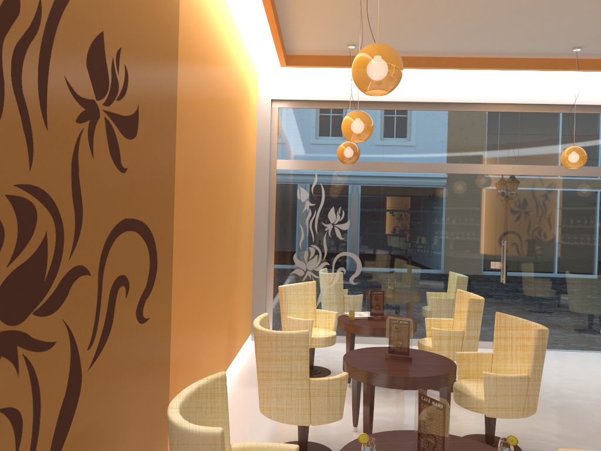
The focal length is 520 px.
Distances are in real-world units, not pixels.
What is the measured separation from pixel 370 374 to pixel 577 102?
18.6ft

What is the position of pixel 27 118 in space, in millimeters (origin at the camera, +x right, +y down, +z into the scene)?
(-928, -365, 1772)

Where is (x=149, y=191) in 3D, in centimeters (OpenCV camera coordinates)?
(-88, -20, 302)

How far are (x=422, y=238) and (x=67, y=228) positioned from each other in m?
6.07

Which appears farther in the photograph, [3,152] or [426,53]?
[426,53]

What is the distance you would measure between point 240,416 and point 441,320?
2.62 meters

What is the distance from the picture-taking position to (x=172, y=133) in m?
3.45

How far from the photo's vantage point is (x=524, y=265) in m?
7.45

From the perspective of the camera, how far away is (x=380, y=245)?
7540 millimetres

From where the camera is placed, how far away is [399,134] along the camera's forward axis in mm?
7517

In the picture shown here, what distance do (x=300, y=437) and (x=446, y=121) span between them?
520 centimetres

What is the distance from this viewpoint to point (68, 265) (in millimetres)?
2088

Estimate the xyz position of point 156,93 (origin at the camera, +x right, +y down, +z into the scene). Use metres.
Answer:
(-0.86, -0.79, 3.09)

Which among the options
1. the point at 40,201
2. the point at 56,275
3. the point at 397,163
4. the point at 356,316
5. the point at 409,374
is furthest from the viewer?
the point at 397,163

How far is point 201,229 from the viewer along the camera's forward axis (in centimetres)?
431

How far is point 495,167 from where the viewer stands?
7.45 meters

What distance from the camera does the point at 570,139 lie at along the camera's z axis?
24.3ft

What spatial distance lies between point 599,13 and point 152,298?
5330 millimetres

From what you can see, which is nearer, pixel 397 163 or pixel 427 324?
pixel 427 324

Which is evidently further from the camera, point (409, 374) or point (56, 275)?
point (409, 374)

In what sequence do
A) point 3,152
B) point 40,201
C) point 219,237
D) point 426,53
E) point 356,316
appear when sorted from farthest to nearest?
point 426,53 → point 356,316 → point 219,237 → point 40,201 → point 3,152

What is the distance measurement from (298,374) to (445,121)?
5140 millimetres

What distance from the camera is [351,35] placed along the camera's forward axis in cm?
626
